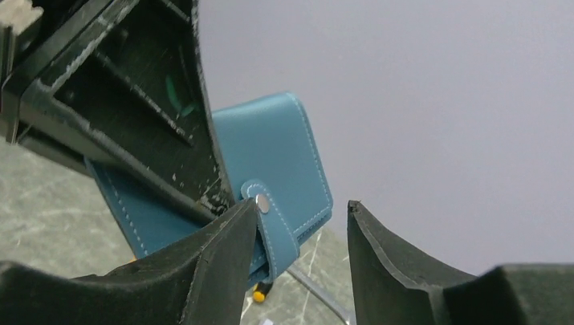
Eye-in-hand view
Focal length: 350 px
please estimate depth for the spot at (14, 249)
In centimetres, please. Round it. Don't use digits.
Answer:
forty-one centimetres
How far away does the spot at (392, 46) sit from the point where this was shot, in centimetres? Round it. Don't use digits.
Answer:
sixty centimetres
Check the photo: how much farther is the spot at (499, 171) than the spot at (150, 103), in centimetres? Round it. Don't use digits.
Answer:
forty-six centimetres
